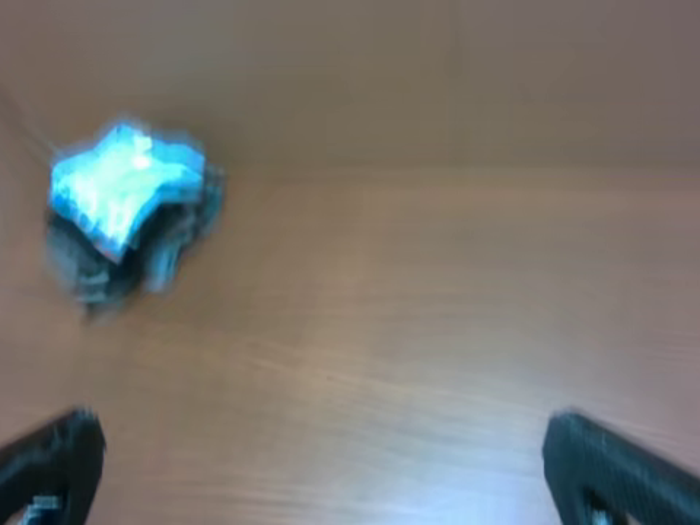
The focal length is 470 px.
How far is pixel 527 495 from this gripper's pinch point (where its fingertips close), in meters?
0.472

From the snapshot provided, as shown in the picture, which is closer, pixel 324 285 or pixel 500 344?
pixel 500 344

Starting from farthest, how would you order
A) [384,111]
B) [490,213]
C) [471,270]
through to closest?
[384,111], [490,213], [471,270]

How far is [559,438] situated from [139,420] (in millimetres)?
640

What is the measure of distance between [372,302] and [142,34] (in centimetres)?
58.0

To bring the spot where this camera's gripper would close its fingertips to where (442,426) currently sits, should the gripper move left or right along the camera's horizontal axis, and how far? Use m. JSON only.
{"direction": "right", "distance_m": 0.109}

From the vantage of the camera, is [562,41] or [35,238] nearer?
[562,41]

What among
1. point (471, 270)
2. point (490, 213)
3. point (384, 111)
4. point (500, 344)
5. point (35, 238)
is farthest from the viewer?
point (35, 238)

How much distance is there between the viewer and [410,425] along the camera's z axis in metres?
0.546

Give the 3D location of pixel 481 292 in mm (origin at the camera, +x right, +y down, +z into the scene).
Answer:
(173, 39, 633)

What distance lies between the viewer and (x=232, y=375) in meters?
0.632

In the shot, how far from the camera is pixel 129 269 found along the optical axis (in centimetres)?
76.8

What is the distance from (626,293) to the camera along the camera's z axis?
59.2cm

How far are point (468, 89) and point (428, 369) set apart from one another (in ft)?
1.370

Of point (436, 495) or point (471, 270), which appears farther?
point (471, 270)

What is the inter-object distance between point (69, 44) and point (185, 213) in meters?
0.384

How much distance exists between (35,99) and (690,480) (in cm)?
119.2

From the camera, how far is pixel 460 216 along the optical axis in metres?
0.718

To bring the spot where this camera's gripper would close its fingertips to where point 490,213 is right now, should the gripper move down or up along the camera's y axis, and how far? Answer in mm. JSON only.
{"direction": "up", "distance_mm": 107}

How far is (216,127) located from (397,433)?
652 mm

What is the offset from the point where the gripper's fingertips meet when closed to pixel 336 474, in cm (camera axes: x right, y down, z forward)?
(-1.0, 20.3, 43.4)

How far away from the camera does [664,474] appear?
2.68 inches

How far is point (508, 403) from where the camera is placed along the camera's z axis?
0.540 meters

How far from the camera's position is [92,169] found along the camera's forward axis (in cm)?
70.4

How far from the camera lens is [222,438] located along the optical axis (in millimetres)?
580

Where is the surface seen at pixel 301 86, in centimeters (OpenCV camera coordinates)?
(-8.1, -29.0, 77.4)

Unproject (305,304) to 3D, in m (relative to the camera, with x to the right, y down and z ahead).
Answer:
(-0.065, 0.060, 0.678)
